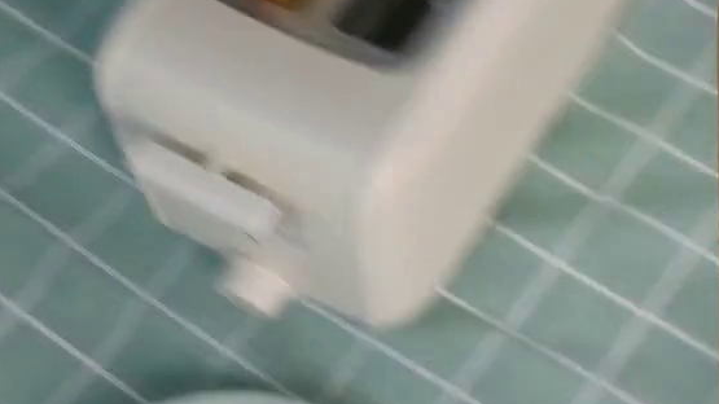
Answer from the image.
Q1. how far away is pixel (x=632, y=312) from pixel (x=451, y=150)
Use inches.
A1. Just about 5.7 in.

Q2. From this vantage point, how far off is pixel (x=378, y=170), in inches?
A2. Estimated at 15.0 in.

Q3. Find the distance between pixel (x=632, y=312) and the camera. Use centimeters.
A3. 50.8 cm, roughly.

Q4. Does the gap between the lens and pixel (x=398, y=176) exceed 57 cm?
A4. No

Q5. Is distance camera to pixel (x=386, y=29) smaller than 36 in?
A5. Yes

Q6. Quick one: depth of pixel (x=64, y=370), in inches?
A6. About 20.9 in from the camera.

